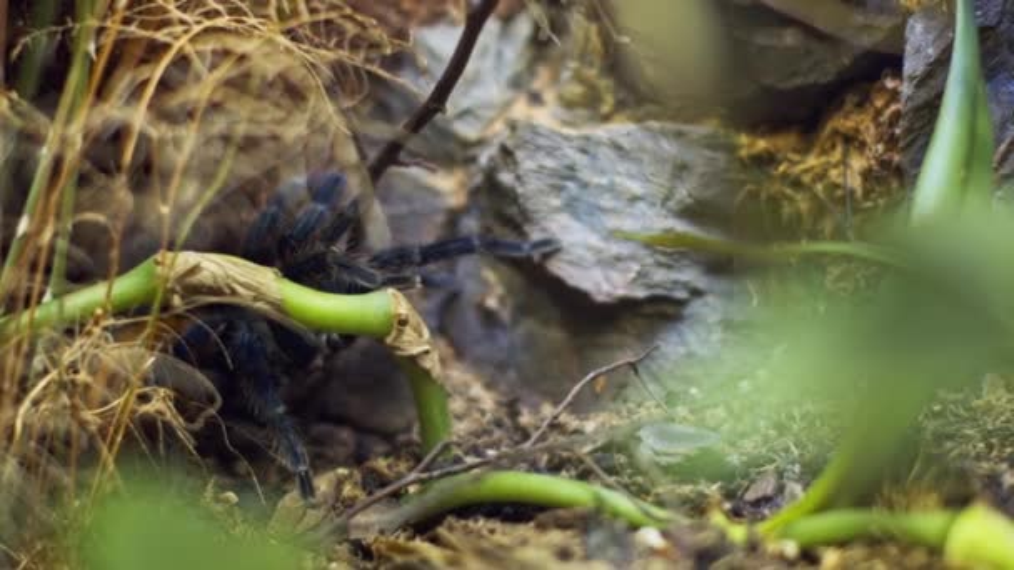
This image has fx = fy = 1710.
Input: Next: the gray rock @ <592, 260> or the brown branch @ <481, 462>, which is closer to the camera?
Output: the brown branch
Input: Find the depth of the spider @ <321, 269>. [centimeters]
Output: approximately 67.5 cm
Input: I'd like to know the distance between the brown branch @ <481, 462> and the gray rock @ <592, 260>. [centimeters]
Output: approximately 20.0 cm
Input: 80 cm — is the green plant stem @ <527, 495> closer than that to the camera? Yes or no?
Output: yes
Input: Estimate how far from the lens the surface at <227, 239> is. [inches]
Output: approximately 26.6 in
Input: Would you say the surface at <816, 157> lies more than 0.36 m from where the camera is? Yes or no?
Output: yes
